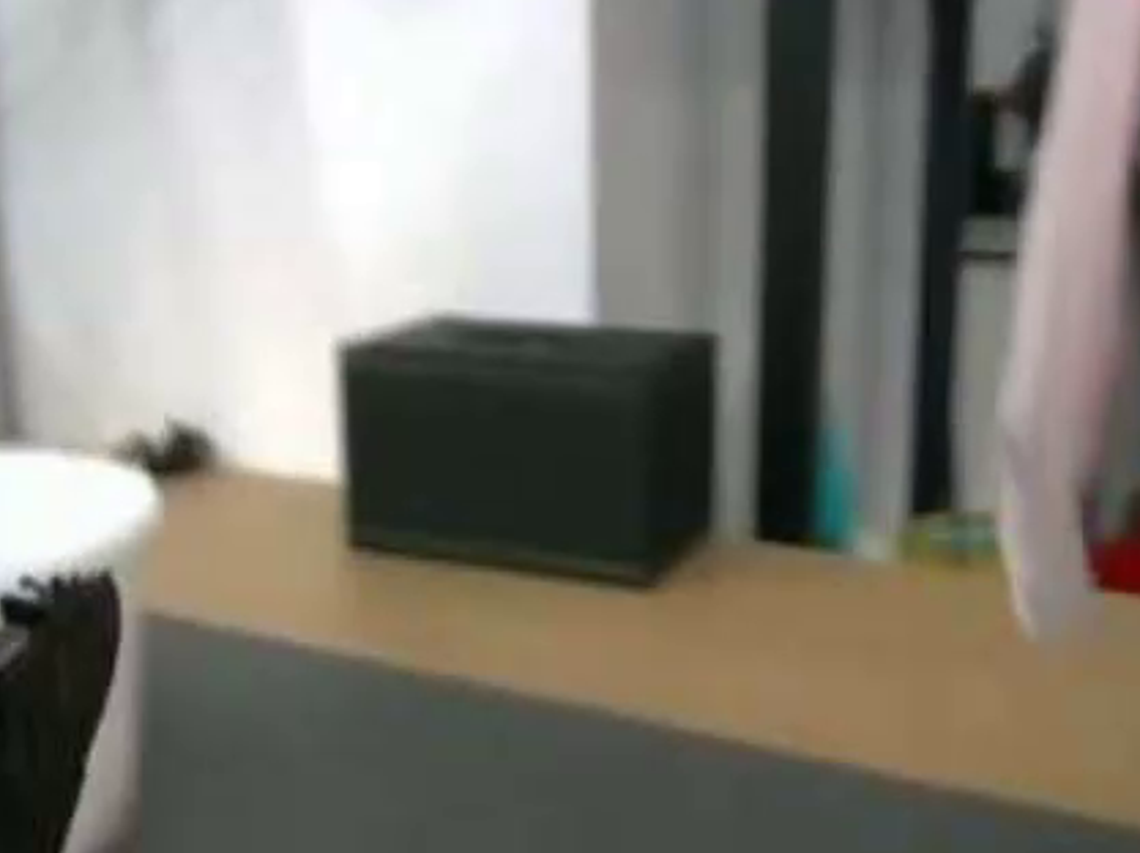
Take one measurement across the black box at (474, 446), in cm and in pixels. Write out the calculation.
Actual size ≈ 21.9 cm
Opposite edges: (345, 438), (711, 461)
Apparent size = sqrt((711 - 345)^2 + (461 - 438)^2) = 367 px
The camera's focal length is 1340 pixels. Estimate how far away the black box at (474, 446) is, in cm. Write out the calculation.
Depth = focal length * actual size / apparent size = 1340 * 21.9 / 367 = 80.0 cm
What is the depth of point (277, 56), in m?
0.93
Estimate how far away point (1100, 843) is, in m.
0.49
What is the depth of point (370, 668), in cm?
65.7
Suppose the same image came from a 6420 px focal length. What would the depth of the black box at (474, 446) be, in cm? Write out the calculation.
Depth = focal length * actual size / apparent size = 6420 * 21.9 / 367 = 383.1 cm
